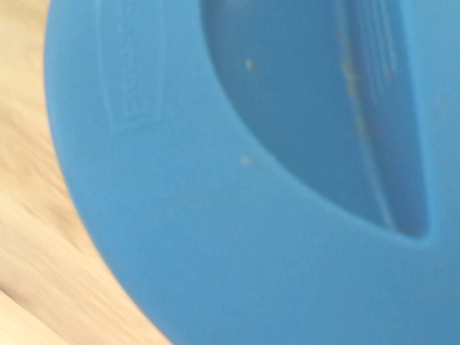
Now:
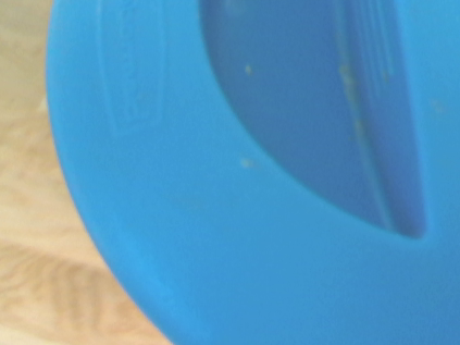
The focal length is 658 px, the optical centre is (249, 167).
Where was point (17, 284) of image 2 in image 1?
out of view
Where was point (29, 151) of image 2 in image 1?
out of view
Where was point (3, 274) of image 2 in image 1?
out of view
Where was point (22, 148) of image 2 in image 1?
out of view
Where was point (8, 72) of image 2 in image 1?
out of view
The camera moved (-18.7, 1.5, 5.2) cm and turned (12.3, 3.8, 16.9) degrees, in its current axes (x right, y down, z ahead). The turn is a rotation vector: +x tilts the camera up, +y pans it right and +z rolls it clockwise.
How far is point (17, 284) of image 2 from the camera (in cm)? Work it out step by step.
Match in image 1: out of view, so can't triangulate
Depth by eye ≈ 39.3 cm
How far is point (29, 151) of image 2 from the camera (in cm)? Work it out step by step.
Match in image 1: out of view, so can't triangulate
Depth by eye ≈ 43.6 cm
